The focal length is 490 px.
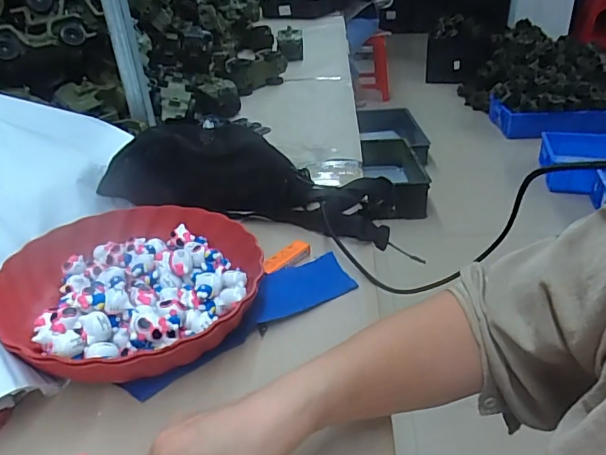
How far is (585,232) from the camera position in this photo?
31.1 cm

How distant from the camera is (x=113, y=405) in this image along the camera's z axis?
40.4cm

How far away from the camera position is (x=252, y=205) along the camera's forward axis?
67.2cm

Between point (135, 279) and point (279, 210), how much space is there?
0.235m

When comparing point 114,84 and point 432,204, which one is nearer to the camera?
point 114,84

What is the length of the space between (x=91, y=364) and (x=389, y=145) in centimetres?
227.0

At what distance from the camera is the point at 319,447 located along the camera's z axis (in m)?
0.352

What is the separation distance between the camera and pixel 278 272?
0.538m

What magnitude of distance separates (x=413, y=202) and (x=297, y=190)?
160.7cm

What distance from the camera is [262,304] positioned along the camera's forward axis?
19.01 inches

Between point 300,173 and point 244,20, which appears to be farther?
point 244,20

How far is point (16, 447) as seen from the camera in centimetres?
38.3

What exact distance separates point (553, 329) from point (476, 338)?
0.225 feet

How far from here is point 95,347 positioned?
1.316 feet

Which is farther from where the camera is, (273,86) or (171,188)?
(273,86)

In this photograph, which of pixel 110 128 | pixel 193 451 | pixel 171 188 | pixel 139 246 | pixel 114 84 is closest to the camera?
pixel 193 451

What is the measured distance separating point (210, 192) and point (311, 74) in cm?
84.4

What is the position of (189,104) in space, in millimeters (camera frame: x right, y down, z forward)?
(-232, -251, 1009)

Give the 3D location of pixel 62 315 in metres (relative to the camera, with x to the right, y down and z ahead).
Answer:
(-0.207, 0.076, 0.425)

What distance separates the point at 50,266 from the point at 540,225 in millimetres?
2268

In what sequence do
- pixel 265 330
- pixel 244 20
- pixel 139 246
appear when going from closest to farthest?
pixel 265 330, pixel 139 246, pixel 244 20

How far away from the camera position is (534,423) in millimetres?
372

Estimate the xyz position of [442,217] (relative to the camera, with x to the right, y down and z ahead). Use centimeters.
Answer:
(62.7, -4.7, 222.6)
